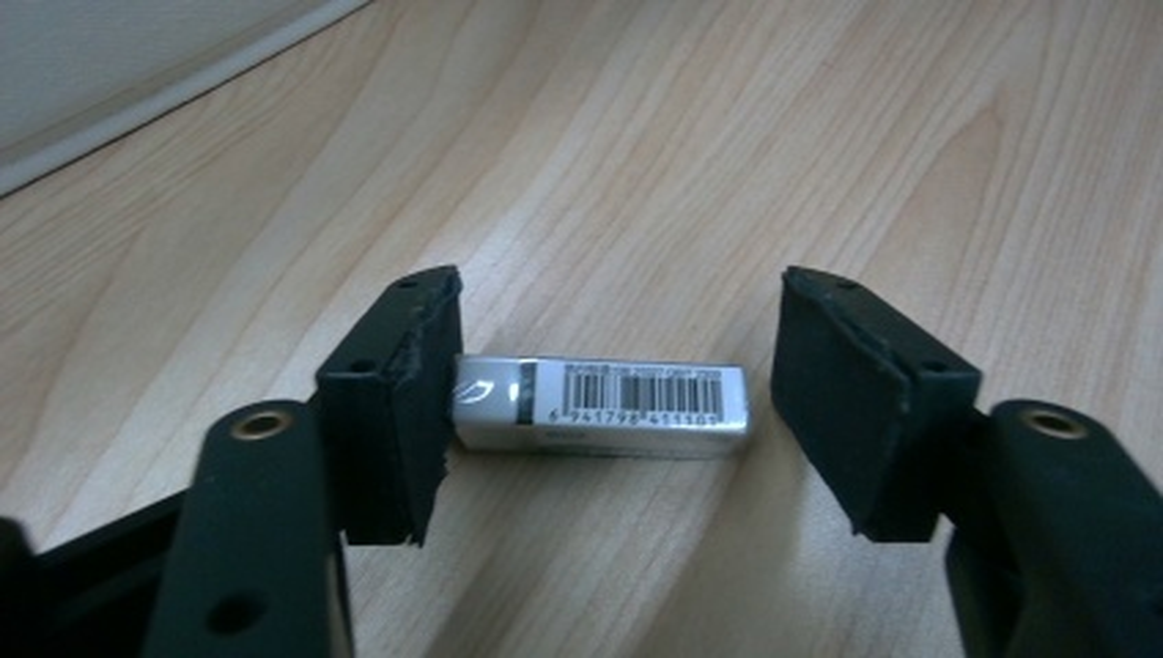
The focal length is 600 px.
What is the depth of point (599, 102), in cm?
13.7
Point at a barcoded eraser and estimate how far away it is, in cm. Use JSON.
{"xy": [536, 404], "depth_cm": 8.6}
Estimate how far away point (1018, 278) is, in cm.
11.8
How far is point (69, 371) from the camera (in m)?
0.106
